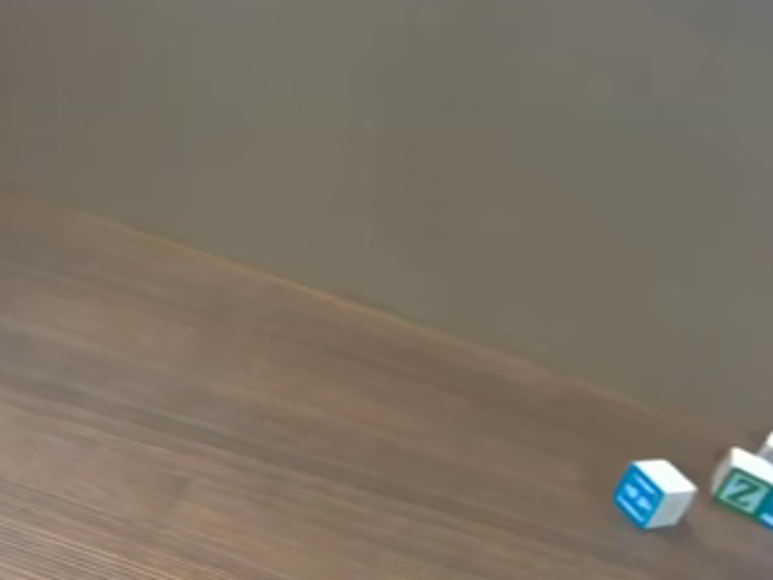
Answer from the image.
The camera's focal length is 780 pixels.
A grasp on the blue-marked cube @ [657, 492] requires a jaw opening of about 4.4 cm.
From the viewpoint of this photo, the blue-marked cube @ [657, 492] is 46.6 cm away.
